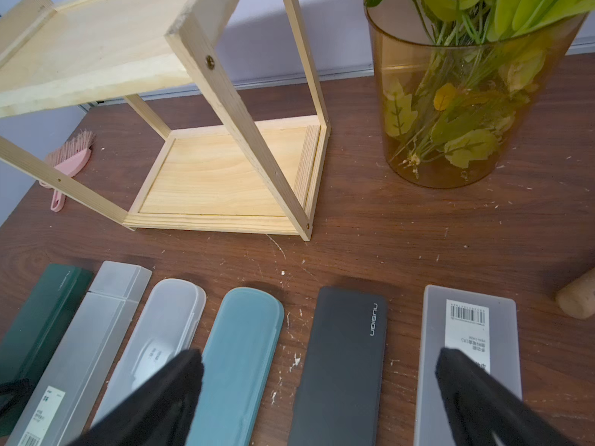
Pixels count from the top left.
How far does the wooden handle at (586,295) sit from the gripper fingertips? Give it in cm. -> 24.1
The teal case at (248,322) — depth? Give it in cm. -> 28.4
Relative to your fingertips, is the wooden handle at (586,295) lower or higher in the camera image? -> higher
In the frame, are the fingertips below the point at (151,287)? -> yes
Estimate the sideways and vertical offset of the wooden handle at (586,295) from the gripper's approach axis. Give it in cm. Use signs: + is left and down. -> (-21.7, 5.0)
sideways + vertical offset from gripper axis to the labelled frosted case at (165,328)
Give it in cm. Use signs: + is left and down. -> (17.5, 16.3)
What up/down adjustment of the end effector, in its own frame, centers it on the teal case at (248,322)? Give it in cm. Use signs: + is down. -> 13.4
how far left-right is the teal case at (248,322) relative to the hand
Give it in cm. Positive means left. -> 6.6
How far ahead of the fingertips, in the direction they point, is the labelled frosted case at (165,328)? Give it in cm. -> 16.0
